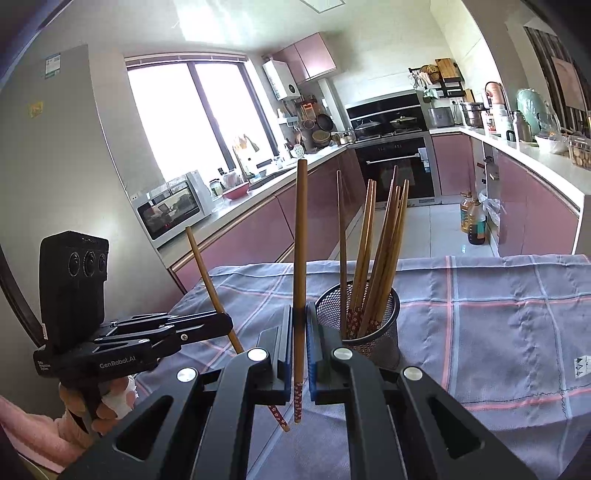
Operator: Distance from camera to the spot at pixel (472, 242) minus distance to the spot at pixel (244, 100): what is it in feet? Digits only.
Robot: -2.1
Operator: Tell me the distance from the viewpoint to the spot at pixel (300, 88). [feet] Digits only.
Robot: 7.7
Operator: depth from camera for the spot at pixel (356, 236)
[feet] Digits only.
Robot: 6.8
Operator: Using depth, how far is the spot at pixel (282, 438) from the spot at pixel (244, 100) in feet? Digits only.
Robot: 8.7
